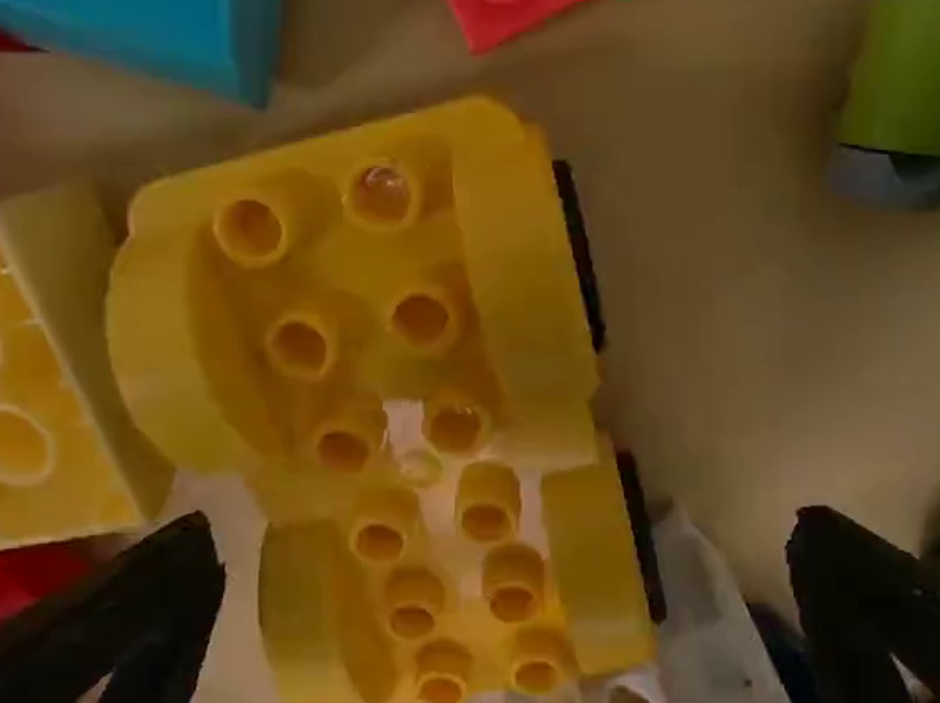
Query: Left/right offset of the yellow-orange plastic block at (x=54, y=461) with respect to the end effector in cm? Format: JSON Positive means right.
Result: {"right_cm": -6.6}
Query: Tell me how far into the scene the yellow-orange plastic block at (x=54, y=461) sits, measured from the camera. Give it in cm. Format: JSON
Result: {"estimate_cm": 9.4}
